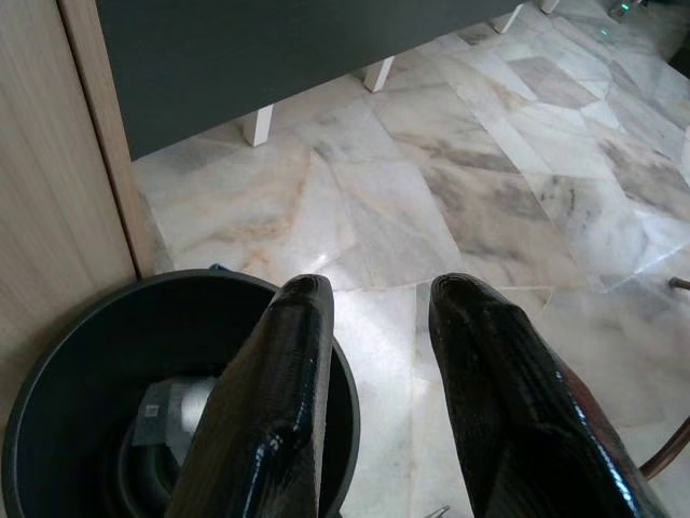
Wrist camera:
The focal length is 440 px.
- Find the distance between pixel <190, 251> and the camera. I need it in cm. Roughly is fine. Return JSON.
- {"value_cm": 82}
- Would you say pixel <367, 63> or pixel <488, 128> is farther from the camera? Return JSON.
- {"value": "pixel <488, 128>"}
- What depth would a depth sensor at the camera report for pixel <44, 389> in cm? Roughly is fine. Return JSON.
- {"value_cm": 38}
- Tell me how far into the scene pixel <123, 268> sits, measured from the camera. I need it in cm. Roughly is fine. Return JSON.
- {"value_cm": 44}
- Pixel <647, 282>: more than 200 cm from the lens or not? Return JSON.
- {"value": false}
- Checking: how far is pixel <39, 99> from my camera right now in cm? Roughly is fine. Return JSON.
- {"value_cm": 25}
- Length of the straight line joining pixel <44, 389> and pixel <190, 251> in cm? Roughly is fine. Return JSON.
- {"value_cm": 45}
